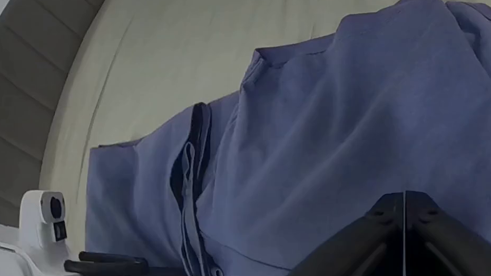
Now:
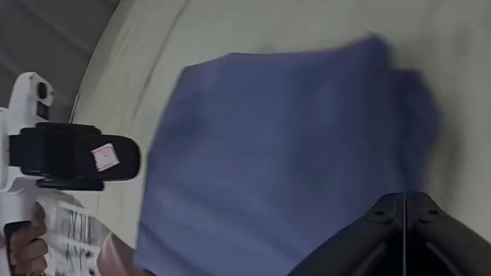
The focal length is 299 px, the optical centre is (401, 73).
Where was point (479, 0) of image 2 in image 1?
[265, 43]
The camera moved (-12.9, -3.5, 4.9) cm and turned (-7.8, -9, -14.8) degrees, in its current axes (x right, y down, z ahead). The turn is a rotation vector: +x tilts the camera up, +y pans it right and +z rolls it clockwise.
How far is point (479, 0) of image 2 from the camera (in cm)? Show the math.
In image 1: (265, 43)
Lens distortion: too large to triangulate
Depth by eye ≈ 22.1 cm
